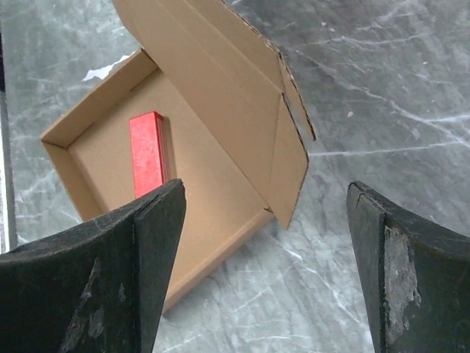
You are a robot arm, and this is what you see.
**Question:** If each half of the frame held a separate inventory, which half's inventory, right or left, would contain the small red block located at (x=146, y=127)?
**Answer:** left

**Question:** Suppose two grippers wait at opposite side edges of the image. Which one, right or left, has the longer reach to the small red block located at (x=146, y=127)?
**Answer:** right

